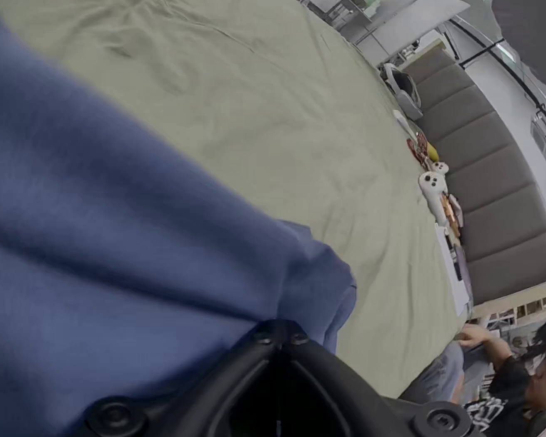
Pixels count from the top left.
Operator: The point at (314,390) or the point at (471,229): which one is nearer the camera?
Robot: The point at (314,390)
Operator: Would you say the point at (382,89) is behind the point at (359,247), depth-wise, from the camera's view?
Robot: Yes
Operator: Depth estimate for the point at (209,18), please.
Robot: ~0.194 metres
Operator: How far into the scene is the point at (273,15), counting from the camera?
Robot: ~0.336 metres
Operator: How much distance separates the camera from the point at (347,353)?
Robot: ~0.147 metres
Operator: How far is the point at (273,15) away from the point at (209,18)?
Robot: ~0.224 metres
Operator: If you measured straight from the point at (471,229) to the point at (359,247) with a ruler, what would you get?
Robot: ~0.724 metres
